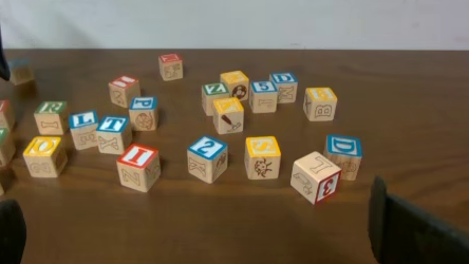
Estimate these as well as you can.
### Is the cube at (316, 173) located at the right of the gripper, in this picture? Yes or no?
yes

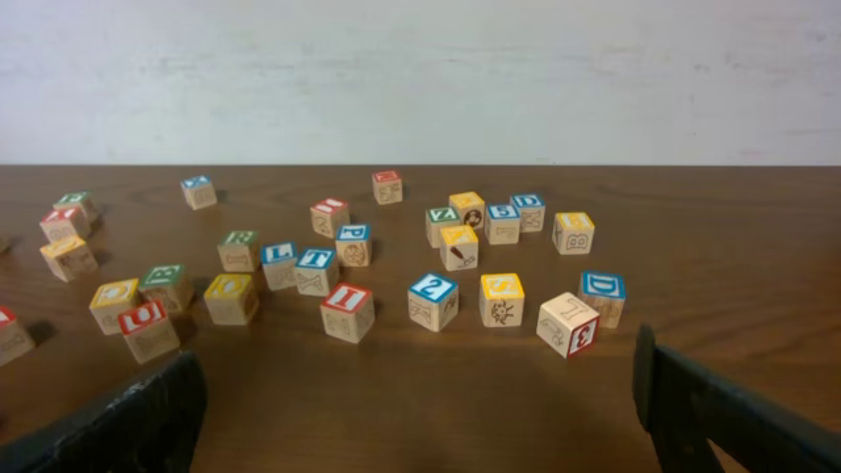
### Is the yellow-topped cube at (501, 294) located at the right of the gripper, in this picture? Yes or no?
yes

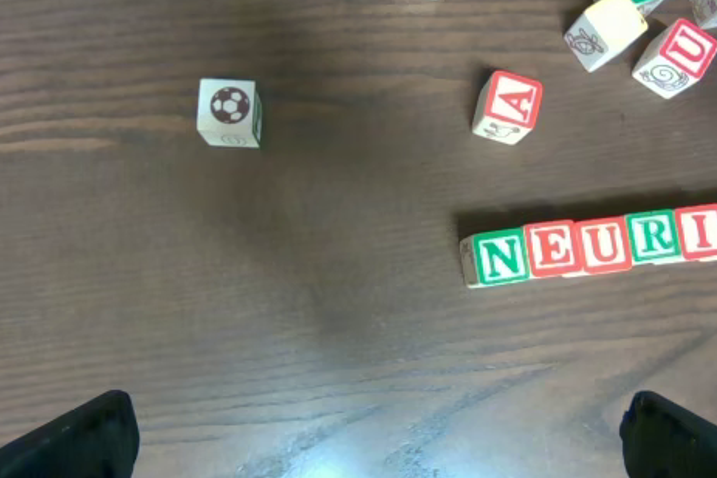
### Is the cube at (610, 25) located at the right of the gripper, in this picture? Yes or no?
yes

